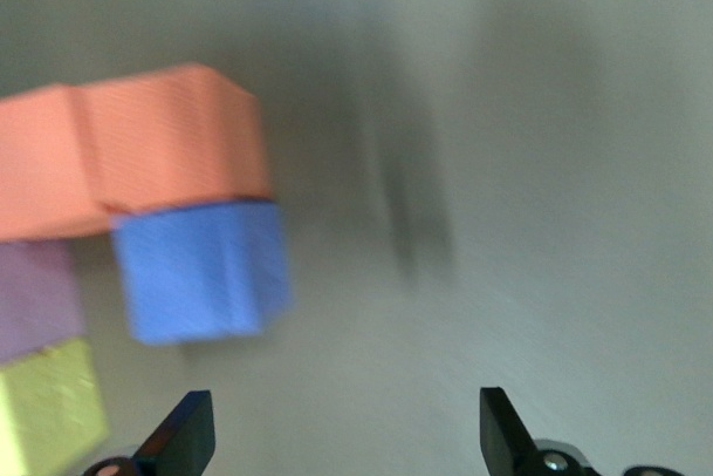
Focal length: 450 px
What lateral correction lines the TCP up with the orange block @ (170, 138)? Left 8.0 centimeters
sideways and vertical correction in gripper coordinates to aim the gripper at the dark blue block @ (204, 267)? Left 6.6 centimeters, then up 3.8 centimeters
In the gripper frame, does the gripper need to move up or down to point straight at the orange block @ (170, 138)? Up
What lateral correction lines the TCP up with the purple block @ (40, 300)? Left 17.7 centimeters
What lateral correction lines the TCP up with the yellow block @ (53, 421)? Left 16.5 centimeters
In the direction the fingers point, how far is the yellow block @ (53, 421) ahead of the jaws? ~7.7 centimeters
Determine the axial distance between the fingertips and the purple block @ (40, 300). ~9.0 centimeters
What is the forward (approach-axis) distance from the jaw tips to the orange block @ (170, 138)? ~4.8 centimeters
